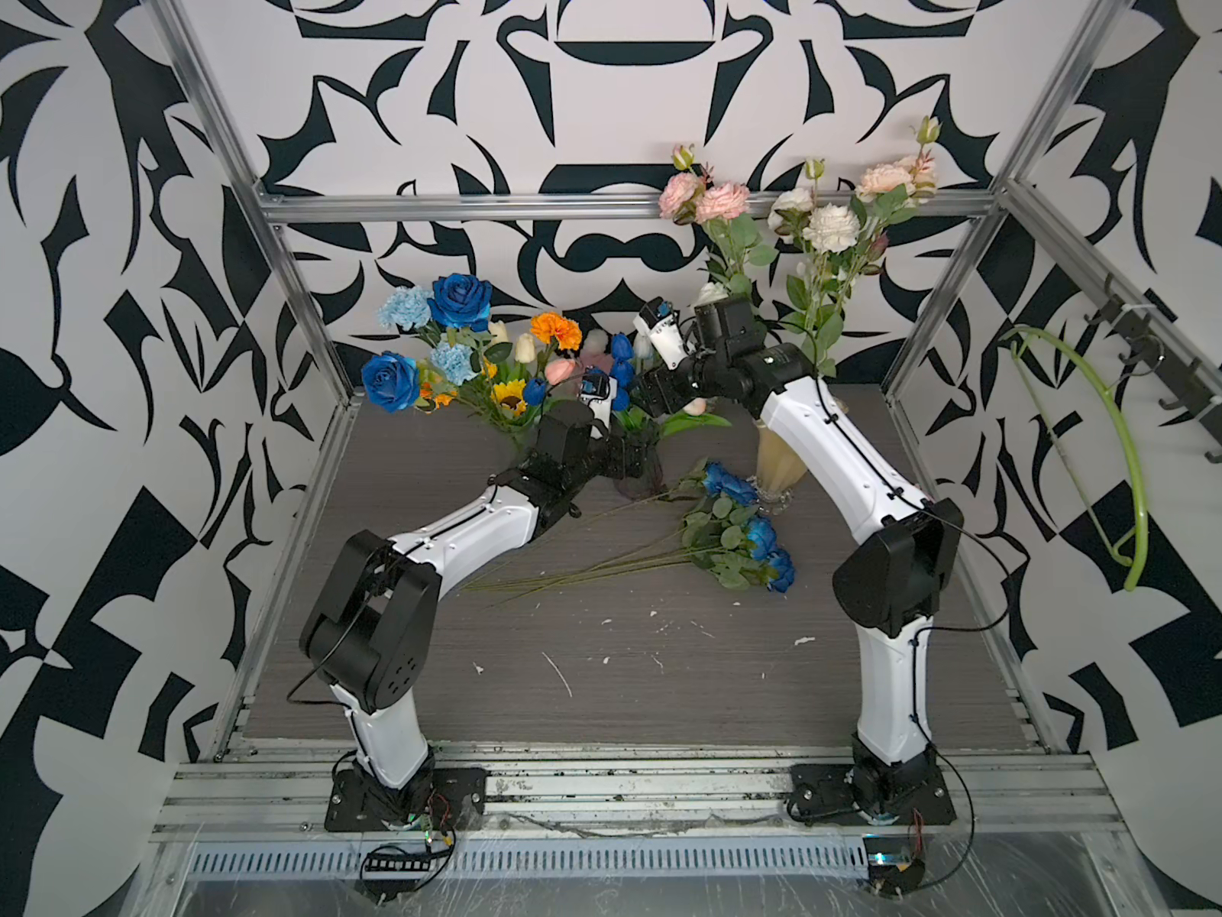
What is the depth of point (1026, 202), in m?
0.873
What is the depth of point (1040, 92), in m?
0.842
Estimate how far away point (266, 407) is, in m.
0.995
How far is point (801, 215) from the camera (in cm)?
87.1
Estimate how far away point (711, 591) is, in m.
0.941
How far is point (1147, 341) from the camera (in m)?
0.663
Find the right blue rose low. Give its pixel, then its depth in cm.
(760, 569), 93.2 cm
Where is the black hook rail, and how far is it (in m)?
(1207, 394), 0.609 m
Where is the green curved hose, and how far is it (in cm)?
(1137, 576), 68.3 cm
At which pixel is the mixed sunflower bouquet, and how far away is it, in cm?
(443, 341), 66.8 cm
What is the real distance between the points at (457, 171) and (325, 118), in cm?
19.6
